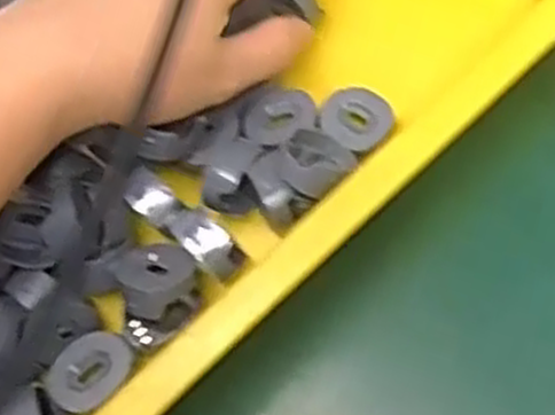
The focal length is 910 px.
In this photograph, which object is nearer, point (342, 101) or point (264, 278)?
point (264, 278)

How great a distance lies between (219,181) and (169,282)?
0.130 ft

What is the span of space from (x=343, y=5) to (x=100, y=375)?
6.93 inches

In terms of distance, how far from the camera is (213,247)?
1.053 feet

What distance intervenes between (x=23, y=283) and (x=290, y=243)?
101mm

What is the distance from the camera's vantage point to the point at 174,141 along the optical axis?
1.092ft

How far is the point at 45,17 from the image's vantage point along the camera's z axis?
0.300 m

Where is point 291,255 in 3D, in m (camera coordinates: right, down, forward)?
(0.005, 0.015, 0.304)

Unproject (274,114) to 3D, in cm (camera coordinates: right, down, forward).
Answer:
(-0.1, -3.6, 34.7)

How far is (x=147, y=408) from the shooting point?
0.295 metres

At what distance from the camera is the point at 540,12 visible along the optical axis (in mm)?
324

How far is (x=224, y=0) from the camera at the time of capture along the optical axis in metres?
0.322

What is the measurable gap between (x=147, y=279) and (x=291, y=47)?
10.2 centimetres

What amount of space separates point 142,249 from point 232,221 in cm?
3.4

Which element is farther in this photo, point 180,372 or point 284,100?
point 284,100

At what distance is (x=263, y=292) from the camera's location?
30.1 cm

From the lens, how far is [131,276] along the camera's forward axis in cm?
32.2

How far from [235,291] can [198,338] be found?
0.019 m

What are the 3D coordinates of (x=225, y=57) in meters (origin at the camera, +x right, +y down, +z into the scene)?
(-0.018, -0.052, 0.318)

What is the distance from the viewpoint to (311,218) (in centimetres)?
30.7
